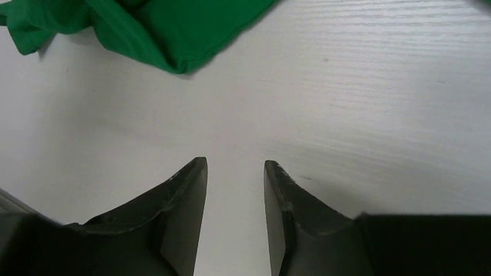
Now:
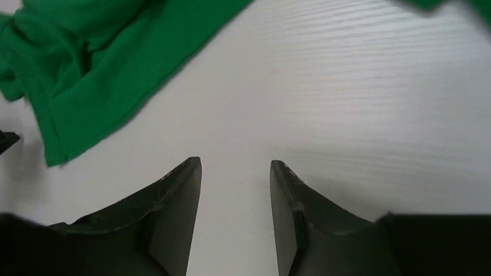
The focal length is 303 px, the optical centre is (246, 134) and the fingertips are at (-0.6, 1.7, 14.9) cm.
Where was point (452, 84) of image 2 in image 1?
out of view
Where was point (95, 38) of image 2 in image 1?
out of view
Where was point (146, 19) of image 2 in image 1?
out of view
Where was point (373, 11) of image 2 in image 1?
[447, 9]
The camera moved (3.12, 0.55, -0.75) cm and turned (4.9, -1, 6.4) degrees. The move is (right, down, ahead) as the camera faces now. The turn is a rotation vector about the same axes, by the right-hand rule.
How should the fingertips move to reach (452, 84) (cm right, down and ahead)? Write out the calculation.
In image 1: out of view, so can't triangulate
Estimated depth: about 15.6 cm
Right of the camera = (x - centre x) * depth / focal length = (452 - 246) * 15.6 / 303 = 10.6 cm
Down from the camera = (y - centre y) * depth / focal length = (84 - 134) * 15.6 / 303 = -2.6 cm
From the fingertips = (right, down, depth) - fingertips = (10.6, -2.6, 15.6) - (-0.6, 1.7, 14.9) = (11.2, -4.3, 0.7) cm
Would closing now pinch that exact spot? no
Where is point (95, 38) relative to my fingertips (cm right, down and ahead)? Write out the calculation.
In image 1: out of view, so can't triangulate
Estimated depth: about 28.3 cm
Right of the camera: about -14.3 cm
Down from the camera: about -9.1 cm
From the fingertips = (right, down, depth) - fingertips = (-14.3, -9.1, 28.3) - (-0.6, 1.7, 14.9) = (-13.7, -10.8, 13.4) cm
Would closing now pinch that exact spot? no
